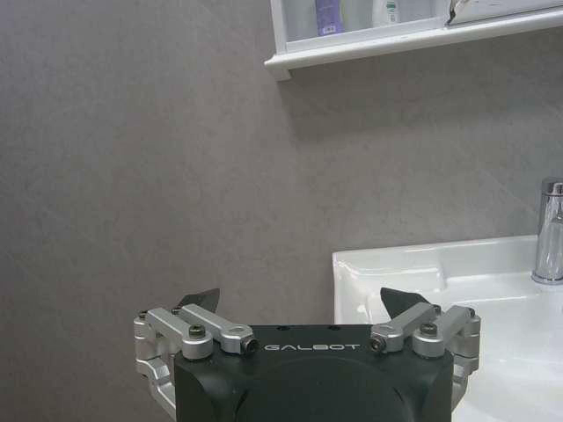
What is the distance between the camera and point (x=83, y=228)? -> The camera is 30.2 inches from point (x=83, y=228).
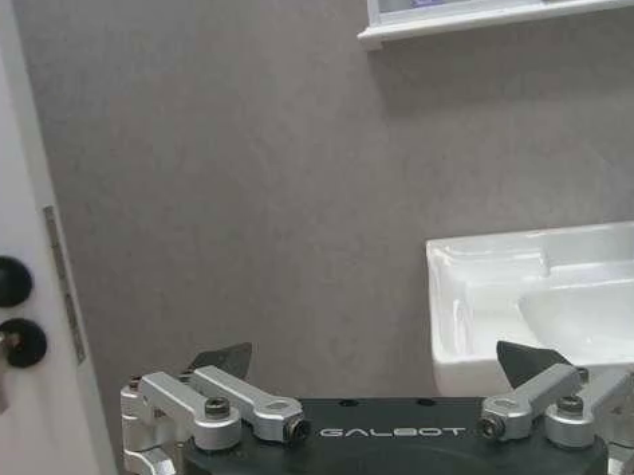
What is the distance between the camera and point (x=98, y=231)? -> The camera is 41.8 inches from point (x=98, y=231).
